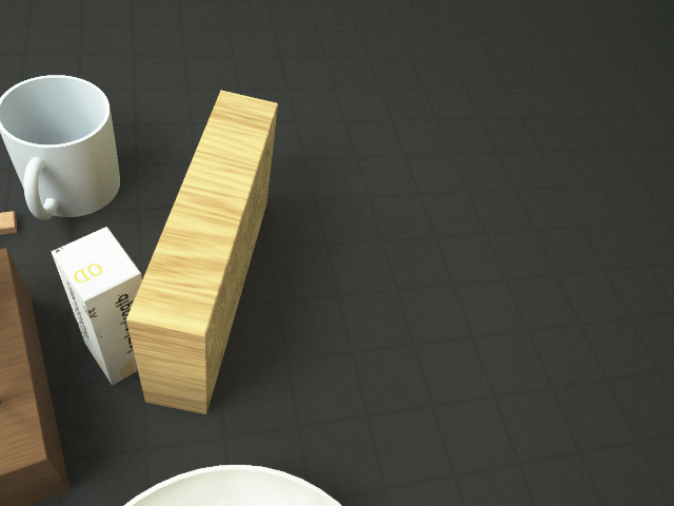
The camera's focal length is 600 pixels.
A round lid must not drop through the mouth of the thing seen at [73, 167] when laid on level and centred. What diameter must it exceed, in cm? 7.8 centimeters
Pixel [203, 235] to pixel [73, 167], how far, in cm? 16.4 centimeters
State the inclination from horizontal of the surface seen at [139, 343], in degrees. 90°
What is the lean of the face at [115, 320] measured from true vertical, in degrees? 0°
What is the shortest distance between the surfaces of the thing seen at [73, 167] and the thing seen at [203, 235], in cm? 8.5 centimeters
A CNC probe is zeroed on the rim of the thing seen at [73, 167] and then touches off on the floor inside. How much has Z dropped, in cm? 8.2 centimeters
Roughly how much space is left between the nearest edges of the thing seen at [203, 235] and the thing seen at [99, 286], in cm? 0.3 centimeters
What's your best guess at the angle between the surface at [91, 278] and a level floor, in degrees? 0°
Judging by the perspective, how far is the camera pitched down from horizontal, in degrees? 53°
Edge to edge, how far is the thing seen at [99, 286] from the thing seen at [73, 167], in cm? 9.9 centimeters
